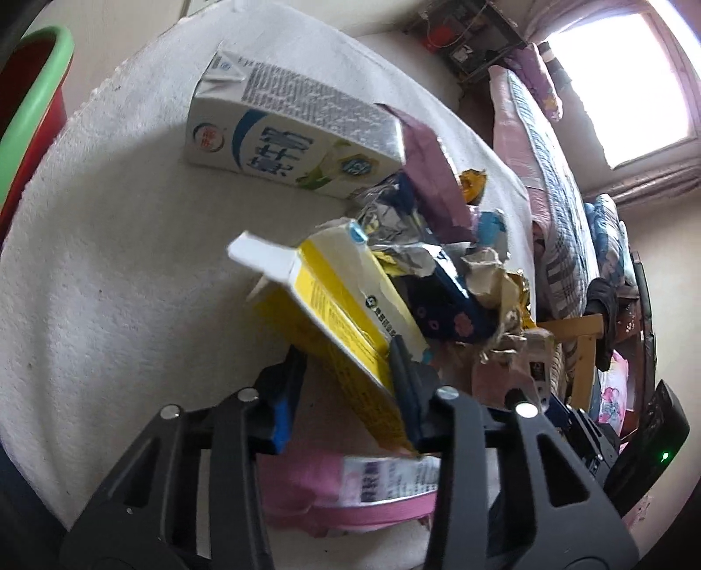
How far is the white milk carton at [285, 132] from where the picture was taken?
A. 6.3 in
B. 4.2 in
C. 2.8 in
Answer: B
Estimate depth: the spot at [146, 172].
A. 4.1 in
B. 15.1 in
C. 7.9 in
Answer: A
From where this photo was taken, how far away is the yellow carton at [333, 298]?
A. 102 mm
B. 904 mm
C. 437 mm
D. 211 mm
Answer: A
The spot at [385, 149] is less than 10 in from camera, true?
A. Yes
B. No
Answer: A
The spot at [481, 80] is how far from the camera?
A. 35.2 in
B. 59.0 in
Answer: B
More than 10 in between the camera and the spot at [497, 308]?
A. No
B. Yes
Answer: A
